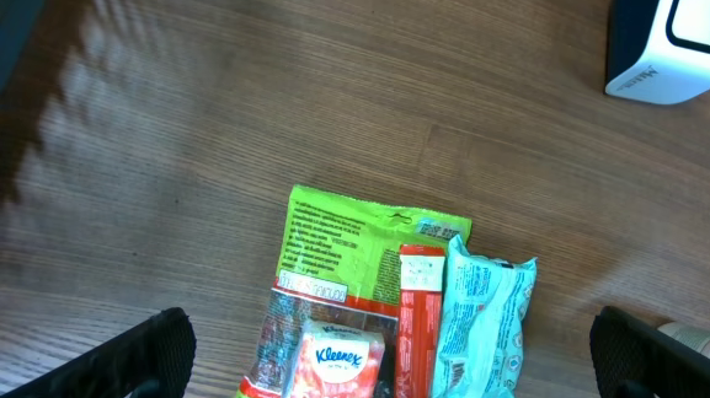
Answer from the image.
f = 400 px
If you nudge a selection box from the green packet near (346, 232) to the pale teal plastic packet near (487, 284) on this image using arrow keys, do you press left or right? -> right
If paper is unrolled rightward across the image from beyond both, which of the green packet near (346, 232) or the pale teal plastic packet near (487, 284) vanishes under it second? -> the pale teal plastic packet
